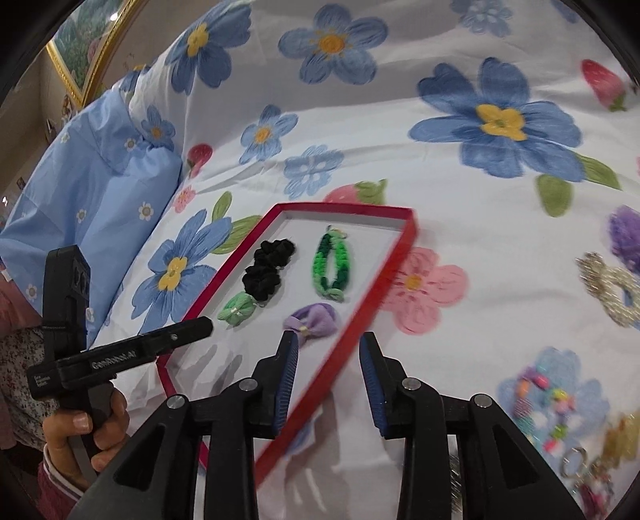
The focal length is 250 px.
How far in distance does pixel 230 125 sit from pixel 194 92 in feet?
0.432

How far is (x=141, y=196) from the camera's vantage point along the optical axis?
1.643ft

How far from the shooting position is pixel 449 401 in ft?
0.224

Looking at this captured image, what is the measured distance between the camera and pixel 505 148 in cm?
22.3

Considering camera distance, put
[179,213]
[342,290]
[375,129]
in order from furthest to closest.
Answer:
[179,213]
[375,129]
[342,290]

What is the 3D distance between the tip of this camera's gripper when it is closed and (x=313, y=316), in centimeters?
7.5

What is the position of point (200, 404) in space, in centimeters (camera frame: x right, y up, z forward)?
(-4.1, -4.3, 6.6)

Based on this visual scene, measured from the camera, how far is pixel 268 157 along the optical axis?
410mm

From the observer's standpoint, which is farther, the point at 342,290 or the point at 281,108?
the point at 281,108

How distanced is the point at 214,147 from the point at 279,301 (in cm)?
48.5

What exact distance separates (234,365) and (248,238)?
0.570 ft

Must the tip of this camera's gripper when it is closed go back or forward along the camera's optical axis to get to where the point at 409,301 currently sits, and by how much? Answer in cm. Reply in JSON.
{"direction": "forward", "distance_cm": 6.2}

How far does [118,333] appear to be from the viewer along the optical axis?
0.370 m

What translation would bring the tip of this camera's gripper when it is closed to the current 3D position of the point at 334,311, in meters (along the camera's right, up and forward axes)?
(0.007, 0.004, 0.083)

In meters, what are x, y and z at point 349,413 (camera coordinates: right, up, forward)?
(0.018, -0.101, 0.159)

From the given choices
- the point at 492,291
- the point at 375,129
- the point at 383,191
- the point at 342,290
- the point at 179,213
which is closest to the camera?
the point at 492,291

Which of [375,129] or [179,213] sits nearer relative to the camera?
[375,129]

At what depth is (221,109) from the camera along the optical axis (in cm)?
41.9

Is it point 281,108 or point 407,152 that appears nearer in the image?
point 407,152

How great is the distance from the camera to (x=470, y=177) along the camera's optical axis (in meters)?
0.225

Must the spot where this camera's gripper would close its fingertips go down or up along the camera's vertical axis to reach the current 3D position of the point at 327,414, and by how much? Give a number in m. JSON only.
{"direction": "down", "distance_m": 0.069}

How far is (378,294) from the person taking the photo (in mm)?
192

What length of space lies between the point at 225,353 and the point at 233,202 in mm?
288

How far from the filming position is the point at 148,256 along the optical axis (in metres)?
0.477

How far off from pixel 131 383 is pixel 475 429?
0.432 meters

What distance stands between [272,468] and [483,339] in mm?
185

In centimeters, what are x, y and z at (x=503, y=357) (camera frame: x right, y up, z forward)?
(12.4, -5.8, 13.1)
